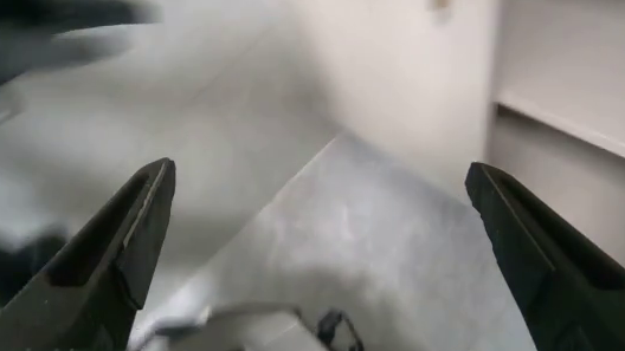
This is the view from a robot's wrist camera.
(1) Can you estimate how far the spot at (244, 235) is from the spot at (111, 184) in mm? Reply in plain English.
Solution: The segment joining the spot at (111, 184) and the spot at (244, 235) has a length of 389 mm.
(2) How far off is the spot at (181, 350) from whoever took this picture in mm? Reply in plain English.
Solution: From the lens, the spot at (181, 350) is about 697 mm away.
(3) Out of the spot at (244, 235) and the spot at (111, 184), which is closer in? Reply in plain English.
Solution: Of the spot at (111, 184) and the spot at (244, 235), the one nearer the lens is the spot at (111, 184).
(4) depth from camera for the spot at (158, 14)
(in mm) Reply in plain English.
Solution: The depth of the spot at (158, 14) is 631 mm.
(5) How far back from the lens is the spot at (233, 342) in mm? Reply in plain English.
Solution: In this image, the depth of the spot at (233, 342) is roughly 698 mm.
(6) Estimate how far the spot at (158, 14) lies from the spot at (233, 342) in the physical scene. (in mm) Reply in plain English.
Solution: The spot at (233, 342) and the spot at (158, 14) are 584 mm apart.
